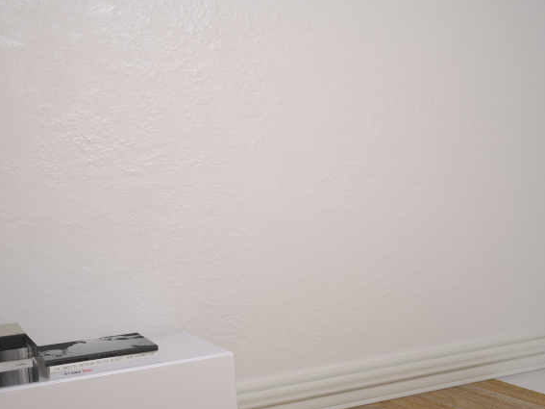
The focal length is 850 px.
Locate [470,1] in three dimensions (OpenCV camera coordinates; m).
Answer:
(0.86, -0.88, 3.71)

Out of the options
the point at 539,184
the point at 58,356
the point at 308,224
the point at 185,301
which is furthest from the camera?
the point at 539,184

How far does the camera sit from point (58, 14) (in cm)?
300

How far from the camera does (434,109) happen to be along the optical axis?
3643mm

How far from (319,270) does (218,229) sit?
1.53 ft

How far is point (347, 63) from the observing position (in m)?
3.47

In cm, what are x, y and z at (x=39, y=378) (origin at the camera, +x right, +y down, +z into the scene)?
(-69, 52, 253)

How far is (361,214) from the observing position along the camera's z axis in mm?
3500

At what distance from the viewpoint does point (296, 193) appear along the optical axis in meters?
3.38

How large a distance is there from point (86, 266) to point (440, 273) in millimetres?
1527

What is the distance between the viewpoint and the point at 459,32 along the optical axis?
369 cm

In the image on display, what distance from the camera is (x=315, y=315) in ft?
11.2

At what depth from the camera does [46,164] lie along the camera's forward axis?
2983 millimetres

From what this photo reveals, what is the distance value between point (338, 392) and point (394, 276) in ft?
1.76

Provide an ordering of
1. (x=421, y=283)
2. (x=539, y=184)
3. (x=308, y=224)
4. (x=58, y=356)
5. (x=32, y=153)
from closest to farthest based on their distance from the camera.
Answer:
(x=58, y=356) < (x=32, y=153) < (x=308, y=224) < (x=421, y=283) < (x=539, y=184)

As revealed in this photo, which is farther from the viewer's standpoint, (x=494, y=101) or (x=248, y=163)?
(x=494, y=101)

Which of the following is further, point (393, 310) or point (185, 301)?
point (393, 310)

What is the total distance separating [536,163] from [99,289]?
2.06 m

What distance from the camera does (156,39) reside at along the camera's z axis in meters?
3.14

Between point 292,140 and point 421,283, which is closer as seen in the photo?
point 292,140

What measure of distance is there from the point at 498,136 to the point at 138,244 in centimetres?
169

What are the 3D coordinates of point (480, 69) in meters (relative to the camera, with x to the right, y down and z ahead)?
(0.91, -0.59, 3.74)

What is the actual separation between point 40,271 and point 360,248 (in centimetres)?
128
